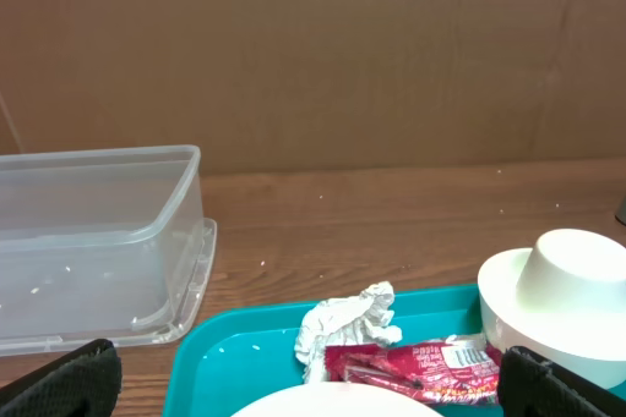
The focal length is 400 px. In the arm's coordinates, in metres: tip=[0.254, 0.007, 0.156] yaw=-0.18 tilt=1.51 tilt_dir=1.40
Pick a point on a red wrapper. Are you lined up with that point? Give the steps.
Red wrapper: pixel (441, 372)
Where the gripper would land, going straight down: below the image
Offset right in the image ≈ 0.086 m
Offset up in the image ≈ 0.120 m
Image right, in the arm's axes = (cos(yaw), sin(yaw)) = (cos(-0.18), sin(-0.18)) = (0.984, -0.179)
Image up, in the arm's axes = (-sin(yaw), cos(yaw)) = (0.179, 0.984)
Move = offset right × image right + offset up × image up = 0.086 × (0.984, -0.179) + 0.120 × (0.179, 0.984) = (0.106, 0.103) m
Target = tip + move = (0.254, 0.007) + (0.106, 0.103) = (0.360, 0.110) m
Distance to move = √(0.106² + 0.103²) = 0.148 m
Lined up (within 0.02 m)? 0.148 ≥ 0.02, so no
